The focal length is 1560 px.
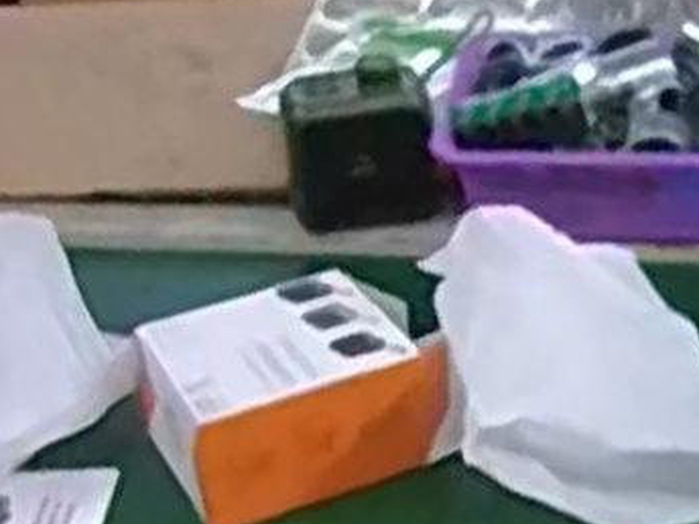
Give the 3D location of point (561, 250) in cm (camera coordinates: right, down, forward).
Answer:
(10.8, -0.6, 79.9)

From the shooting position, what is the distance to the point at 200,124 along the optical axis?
1.188 m

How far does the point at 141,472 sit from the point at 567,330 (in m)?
0.226

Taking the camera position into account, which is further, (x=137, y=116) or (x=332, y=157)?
(x=137, y=116)

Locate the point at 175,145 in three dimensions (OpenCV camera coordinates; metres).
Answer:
(-0.131, -0.088, 1.170)

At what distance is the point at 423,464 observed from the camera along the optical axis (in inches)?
30.24

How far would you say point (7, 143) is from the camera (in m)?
1.129

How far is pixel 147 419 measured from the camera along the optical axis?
79.7 centimetres

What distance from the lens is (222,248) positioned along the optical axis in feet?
3.197

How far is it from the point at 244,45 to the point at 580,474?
65.0 cm

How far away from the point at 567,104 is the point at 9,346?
0.341 meters

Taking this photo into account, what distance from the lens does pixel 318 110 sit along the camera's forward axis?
942mm

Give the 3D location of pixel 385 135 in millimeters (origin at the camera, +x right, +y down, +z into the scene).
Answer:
(22, -77, 950)

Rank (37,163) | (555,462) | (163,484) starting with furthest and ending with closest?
(37,163) > (163,484) > (555,462)

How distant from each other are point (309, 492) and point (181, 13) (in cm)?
74.1

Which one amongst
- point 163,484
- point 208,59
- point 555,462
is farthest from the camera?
point 208,59

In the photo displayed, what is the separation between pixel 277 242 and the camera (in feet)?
3.204

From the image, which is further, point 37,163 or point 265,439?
point 37,163

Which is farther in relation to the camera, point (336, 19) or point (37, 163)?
point (336, 19)

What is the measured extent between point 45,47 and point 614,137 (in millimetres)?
583

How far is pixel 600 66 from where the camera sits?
94.4 cm

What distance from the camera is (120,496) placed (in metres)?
0.785

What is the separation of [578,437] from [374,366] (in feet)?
0.332
